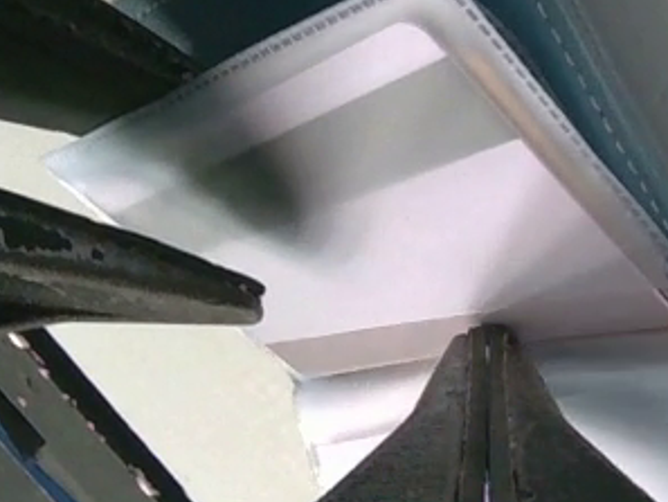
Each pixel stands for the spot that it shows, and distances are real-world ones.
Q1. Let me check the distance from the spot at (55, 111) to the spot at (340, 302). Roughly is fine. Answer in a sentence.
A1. Between the spot at (55, 111) and the spot at (340, 302), the distance is 5 cm.

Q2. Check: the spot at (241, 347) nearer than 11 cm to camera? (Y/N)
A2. N

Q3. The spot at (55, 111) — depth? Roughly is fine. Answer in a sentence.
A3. In this image, the depth of the spot at (55, 111) is roughly 15 cm.

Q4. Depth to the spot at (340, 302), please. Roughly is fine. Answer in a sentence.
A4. Looking through the camera, the spot at (340, 302) is about 15 cm away.

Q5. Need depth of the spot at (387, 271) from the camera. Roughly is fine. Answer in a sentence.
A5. Judging by eye, the spot at (387, 271) is 14 cm from the camera.

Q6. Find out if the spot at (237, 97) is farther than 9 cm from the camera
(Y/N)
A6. Y

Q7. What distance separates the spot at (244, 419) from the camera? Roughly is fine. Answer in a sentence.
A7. In camera coordinates, the spot at (244, 419) has a depth of 23 cm.

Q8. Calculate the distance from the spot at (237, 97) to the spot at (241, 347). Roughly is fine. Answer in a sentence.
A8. A straight line from the spot at (237, 97) to the spot at (241, 347) would be 9 cm long.

